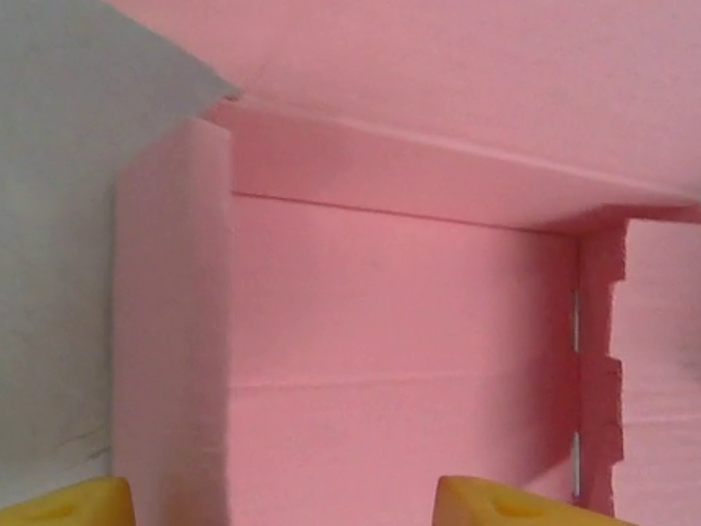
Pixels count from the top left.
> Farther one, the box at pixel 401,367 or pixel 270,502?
The box at pixel 401,367.
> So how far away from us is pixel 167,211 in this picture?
3.7 in.
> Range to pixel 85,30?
4.7 in.
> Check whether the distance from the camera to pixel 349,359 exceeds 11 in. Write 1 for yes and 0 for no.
0
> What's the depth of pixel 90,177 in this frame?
4.6 in.
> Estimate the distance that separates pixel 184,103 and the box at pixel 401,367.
3.3 in.
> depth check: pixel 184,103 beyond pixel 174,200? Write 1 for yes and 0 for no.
1
